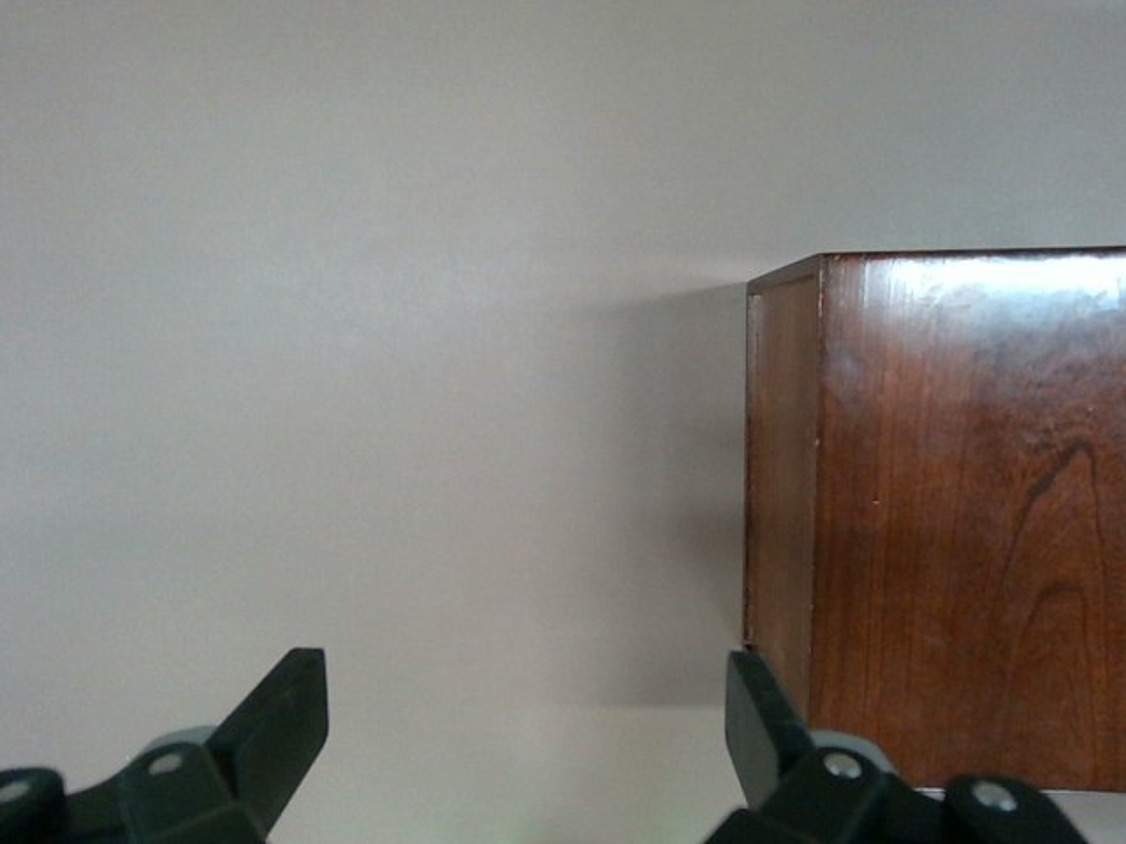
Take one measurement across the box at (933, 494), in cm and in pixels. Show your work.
Actual span ≈ 33.7 cm
Edge pixels: (933, 254), (933, 785)
Span in the image = 785 - 254 = 531 px
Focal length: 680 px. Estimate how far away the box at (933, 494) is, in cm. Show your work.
Depth = focal length · actual span / span in the image = 680 · 33.7 / 531 = 43.2 cm
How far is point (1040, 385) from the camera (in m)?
0.402
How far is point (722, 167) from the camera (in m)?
0.598
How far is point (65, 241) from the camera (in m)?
0.636
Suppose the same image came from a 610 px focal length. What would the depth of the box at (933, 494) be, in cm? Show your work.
Depth = focal length · actual span / span in the image = 610 · 33.7 / 531 = 38.7 cm
